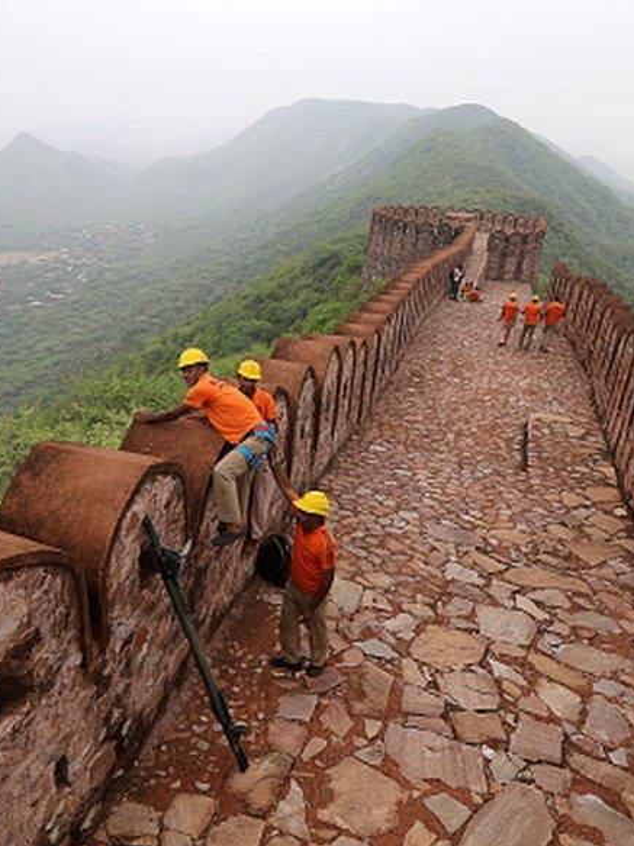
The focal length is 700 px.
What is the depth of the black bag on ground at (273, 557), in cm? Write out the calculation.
Edge pixels: (277, 533), (269, 585)
Physical size ≈ 36.9 cm
Size in pixels = √((277 − 269)² + (585 − 533)²) = 53 px
Depth = focal length × physical size / size in pixels = 700 × 36.9 / 53 = 487.4 cm
